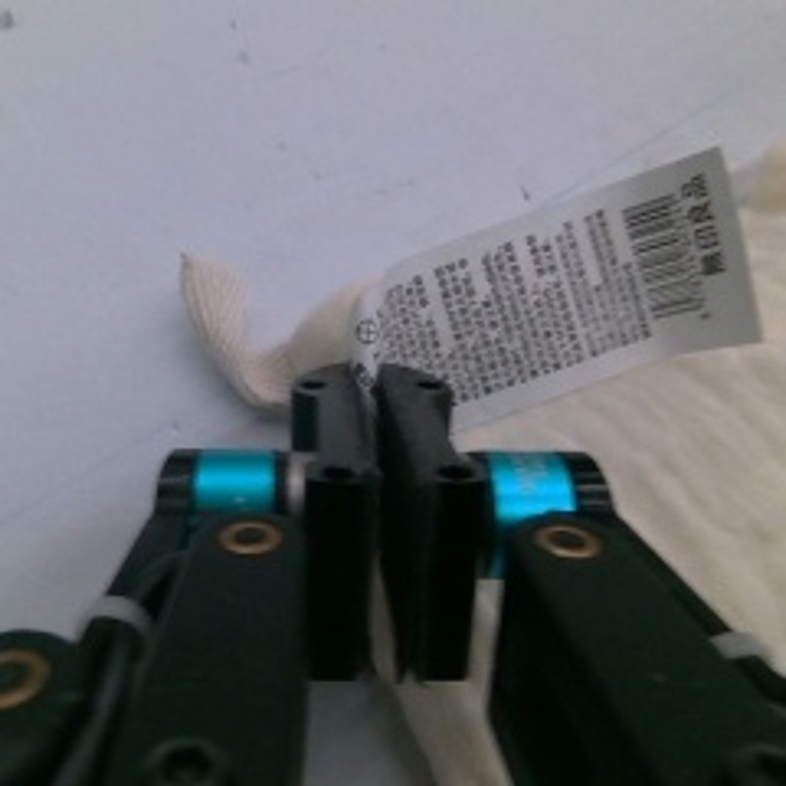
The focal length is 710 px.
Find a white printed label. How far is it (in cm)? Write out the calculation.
Location: (564, 296)
Edge pixels: (351, 357), (741, 243)
Span in pixels = √((741 − 351)² + (357 − 243)²) = 406 px
Physical span ≈ 6.0 cm
Depth = focal length × physical span / span in pixels = 710 × 6.0 / 406 = 10.5 cm
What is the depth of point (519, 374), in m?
0.10
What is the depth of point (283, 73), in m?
0.16
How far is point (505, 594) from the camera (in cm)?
7.1
